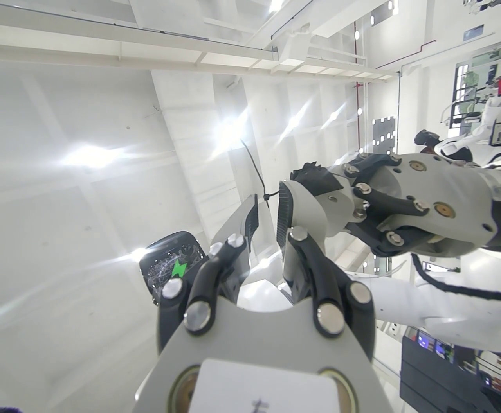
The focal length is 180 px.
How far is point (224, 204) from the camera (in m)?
6.40
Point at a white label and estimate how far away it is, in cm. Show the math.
Position in the image: (227, 386)
Edge pixels: (195, 385), (336, 385)
Span in pixels = 336 − 195 = 141 px
Actual span ≈ 3.7 cm
Distance from the camera = focal length × actual span / span in pixels = 180 × 3.7 / 141 = 4.7 cm
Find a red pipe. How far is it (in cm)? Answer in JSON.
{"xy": [432, 40], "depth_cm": 545.0}
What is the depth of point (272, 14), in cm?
506.5
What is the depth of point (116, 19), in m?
3.56
